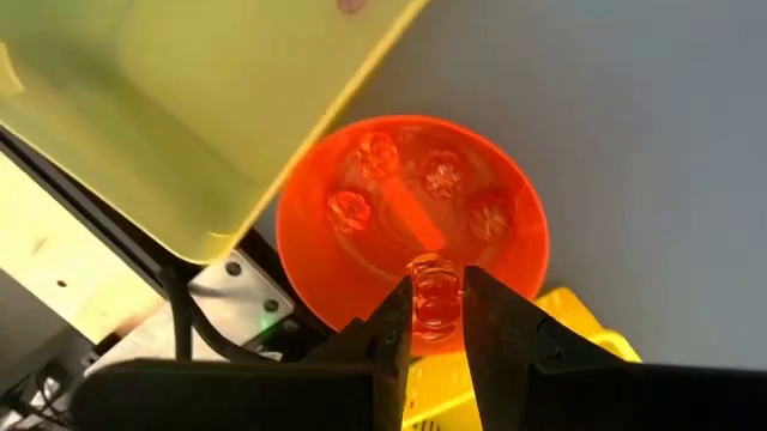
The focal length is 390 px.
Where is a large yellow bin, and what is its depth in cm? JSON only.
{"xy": [180, 108], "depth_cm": 19.8}
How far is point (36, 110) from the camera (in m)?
0.158
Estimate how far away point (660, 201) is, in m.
0.186
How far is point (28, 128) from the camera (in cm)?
15.4
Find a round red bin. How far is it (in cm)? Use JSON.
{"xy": [360, 258], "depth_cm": 22.0}
